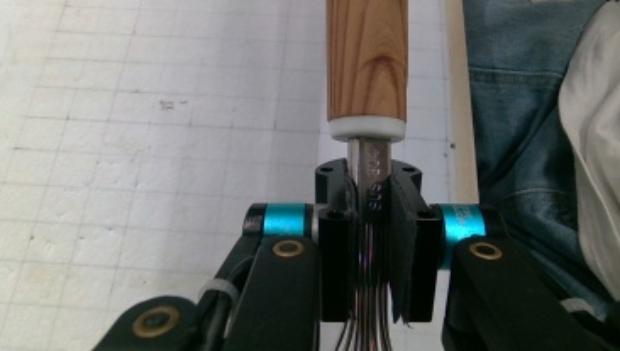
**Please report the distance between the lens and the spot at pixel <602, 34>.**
26.6 centimetres

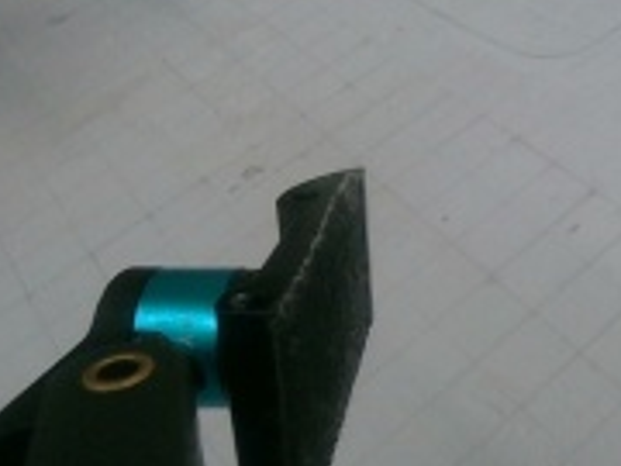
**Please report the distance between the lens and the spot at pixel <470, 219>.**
24.8 centimetres

